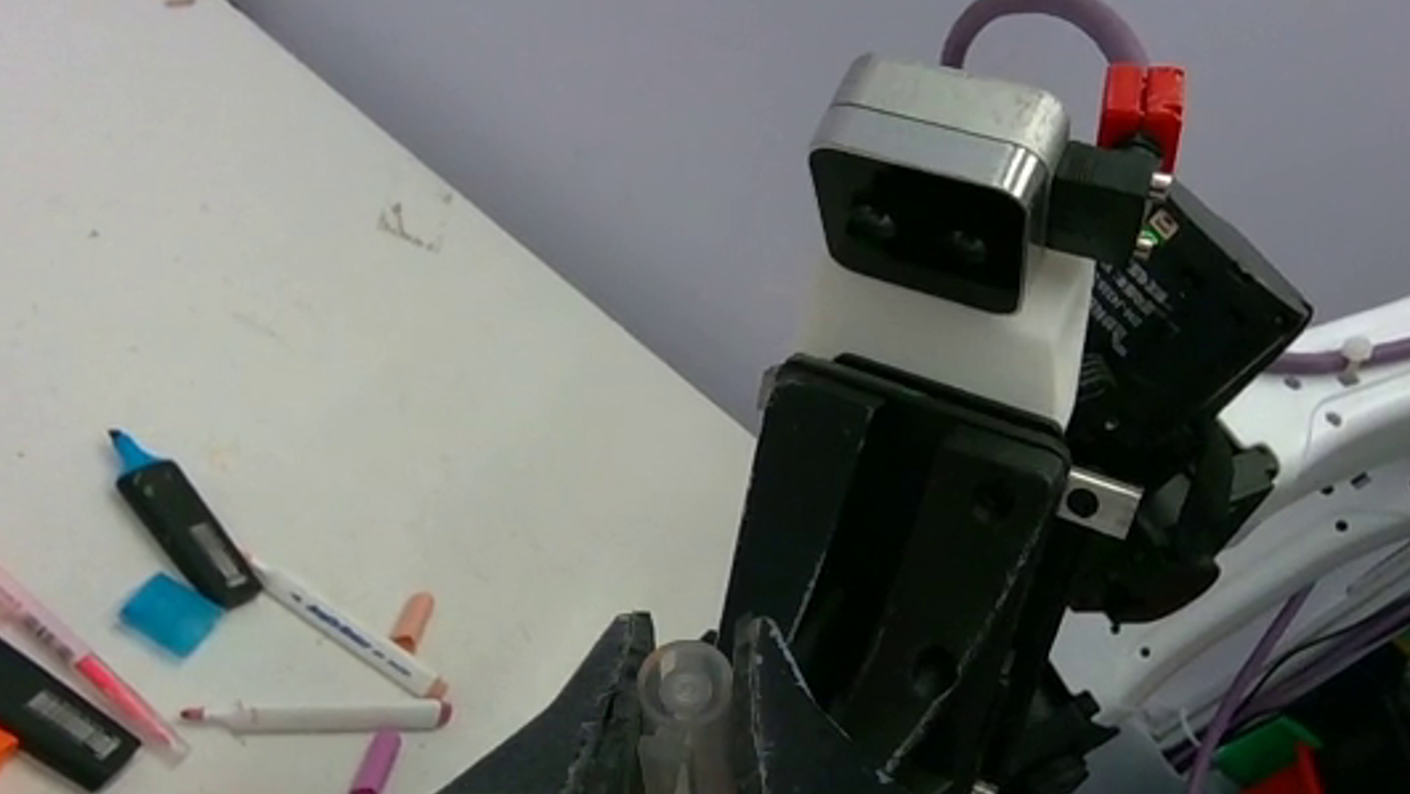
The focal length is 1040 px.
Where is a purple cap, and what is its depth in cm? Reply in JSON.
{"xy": [375, 763], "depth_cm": 43.5}
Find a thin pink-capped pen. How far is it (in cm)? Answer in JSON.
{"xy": [35, 622], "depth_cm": 38.8}
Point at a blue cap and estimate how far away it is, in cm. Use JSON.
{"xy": [163, 612], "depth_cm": 41.8}
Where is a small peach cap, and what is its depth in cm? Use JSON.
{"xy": [412, 622], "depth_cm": 49.6}
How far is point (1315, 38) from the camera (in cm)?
65.8
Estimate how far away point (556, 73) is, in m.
0.790
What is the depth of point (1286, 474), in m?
0.351
